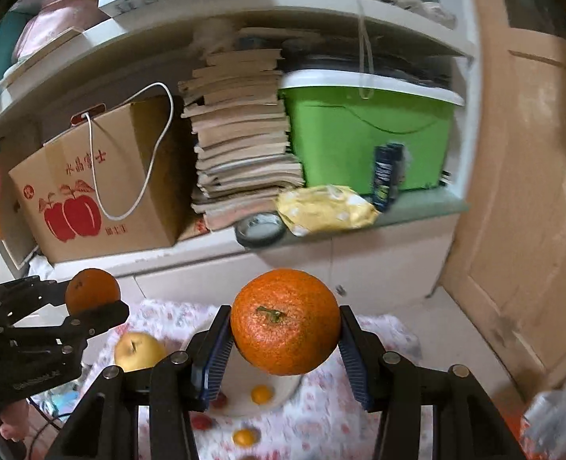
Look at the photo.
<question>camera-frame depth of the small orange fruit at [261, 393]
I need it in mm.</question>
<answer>273 mm.</answer>
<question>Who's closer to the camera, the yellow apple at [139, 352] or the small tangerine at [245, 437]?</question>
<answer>The small tangerine.</answer>
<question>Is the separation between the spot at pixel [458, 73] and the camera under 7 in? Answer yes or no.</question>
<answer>No.</answer>
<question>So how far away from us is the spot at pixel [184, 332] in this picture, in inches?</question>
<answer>15.4 in.</answer>
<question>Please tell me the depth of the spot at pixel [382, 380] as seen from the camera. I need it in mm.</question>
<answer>63 mm.</answer>
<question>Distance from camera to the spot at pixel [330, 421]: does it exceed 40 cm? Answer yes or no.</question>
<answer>No.</answer>
